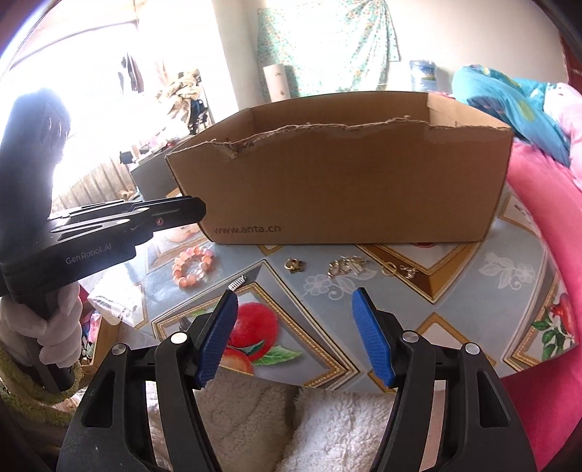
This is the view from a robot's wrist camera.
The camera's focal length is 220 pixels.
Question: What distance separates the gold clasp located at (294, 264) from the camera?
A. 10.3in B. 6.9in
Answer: B

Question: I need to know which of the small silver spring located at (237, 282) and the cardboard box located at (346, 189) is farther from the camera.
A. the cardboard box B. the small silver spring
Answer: B

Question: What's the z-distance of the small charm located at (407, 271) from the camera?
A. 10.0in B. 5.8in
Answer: B

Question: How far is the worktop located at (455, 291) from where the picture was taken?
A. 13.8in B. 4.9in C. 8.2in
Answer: B

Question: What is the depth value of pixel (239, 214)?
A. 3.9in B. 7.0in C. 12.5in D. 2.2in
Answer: B

